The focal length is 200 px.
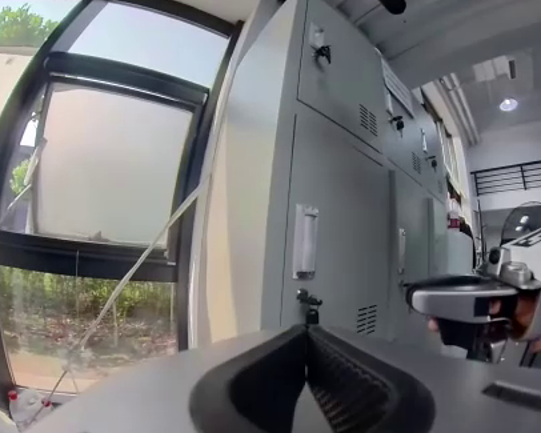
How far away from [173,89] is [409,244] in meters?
1.194

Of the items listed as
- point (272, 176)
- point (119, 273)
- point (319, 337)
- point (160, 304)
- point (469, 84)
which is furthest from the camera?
point (469, 84)

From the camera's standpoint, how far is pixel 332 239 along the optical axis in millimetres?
313

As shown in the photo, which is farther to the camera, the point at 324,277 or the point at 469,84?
the point at 469,84

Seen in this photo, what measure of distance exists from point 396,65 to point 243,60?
159.8cm

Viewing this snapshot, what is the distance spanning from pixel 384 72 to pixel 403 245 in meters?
0.565

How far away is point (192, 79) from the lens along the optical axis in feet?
3.054

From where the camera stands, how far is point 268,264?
0.252 m

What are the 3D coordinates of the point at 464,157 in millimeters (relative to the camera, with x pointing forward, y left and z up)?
(3705, -4921, 1645)

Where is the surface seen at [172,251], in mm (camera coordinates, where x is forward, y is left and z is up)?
(816, 414, -140)

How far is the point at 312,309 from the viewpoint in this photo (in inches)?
10.06

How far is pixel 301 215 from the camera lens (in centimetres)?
28.7

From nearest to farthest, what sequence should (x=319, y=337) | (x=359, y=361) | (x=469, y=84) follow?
(x=359, y=361) → (x=319, y=337) → (x=469, y=84)

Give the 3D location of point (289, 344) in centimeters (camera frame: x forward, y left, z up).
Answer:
(8.6, -0.8, -6.2)

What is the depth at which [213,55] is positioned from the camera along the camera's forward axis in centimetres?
99.1

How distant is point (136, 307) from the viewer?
77.5 cm

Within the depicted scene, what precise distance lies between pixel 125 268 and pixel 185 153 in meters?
0.565

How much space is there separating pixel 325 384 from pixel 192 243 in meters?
0.815

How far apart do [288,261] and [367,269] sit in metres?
0.188

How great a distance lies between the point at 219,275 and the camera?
1.365ft

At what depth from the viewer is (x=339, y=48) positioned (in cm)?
40.0

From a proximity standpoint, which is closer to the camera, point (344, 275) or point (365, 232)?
point (344, 275)

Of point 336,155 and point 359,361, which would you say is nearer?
point 359,361
